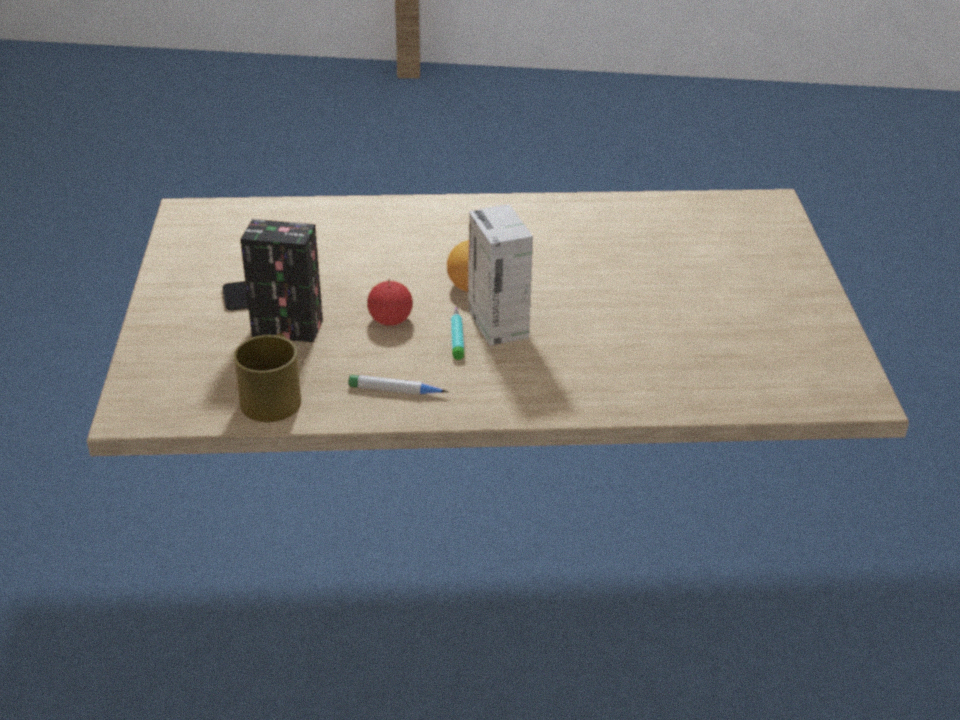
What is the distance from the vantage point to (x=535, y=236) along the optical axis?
207.0cm

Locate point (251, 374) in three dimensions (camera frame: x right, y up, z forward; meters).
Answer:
(-0.292, -0.019, 1.641)

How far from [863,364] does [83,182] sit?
2665 millimetres

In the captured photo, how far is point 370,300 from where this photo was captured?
183.8cm

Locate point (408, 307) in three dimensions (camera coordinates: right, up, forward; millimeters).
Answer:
(-102, 75, 1841)

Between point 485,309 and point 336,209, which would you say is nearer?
point 485,309

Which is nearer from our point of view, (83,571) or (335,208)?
(335,208)

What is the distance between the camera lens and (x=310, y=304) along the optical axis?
1.791 meters

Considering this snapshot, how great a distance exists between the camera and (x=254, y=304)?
180.5cm

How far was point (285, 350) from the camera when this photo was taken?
1706 mm

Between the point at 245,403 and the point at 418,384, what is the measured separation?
0.755ft

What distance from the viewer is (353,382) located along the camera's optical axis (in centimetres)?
173.6

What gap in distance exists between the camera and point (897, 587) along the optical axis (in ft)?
8.202

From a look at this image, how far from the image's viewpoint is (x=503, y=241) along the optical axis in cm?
173.1

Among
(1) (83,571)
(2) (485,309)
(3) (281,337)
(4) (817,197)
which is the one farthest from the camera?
(4) (817,197)

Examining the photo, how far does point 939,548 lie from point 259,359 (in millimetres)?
1545

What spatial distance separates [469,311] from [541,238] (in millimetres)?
242
